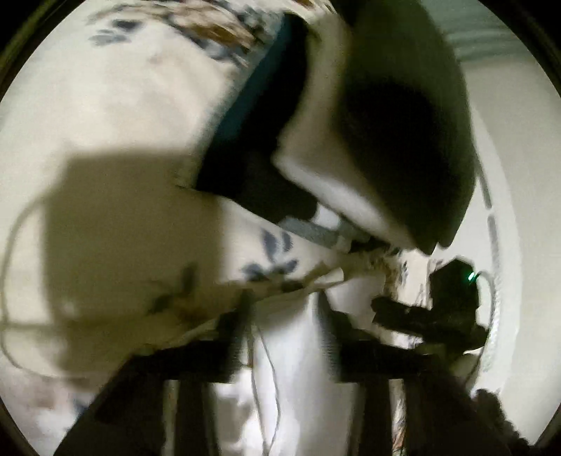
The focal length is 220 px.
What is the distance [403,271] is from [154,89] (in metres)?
0.498

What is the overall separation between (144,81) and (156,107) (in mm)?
24

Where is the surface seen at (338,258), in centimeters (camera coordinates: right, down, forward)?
(6.7, 2.6, 25.3)

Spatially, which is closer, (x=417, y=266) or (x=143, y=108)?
(x=143, y=108)

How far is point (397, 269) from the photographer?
0.383m

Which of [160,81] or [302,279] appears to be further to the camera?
[302,279]

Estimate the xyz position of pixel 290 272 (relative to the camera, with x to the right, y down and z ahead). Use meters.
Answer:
(0.007, 0.032, 0.197)

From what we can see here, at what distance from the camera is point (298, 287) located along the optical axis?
7.93 inches

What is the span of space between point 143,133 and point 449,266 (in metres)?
0.365

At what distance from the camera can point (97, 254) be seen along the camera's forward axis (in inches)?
3.57

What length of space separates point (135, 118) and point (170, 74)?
0.046 meters

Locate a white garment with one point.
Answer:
[298,354]

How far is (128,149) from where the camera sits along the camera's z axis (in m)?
0.104

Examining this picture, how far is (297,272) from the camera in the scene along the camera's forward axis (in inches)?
8.00

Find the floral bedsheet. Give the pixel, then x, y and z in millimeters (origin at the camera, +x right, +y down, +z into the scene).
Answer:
[123,116], at (-102, -77, 92)

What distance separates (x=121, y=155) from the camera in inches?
3.99

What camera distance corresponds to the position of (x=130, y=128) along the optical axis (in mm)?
100

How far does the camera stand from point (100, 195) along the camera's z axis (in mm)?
93

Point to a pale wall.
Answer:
(519, 175)

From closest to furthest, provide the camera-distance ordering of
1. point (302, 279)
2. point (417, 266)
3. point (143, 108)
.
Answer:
point (143, 108)
point (302, 279)
point (417, 266)
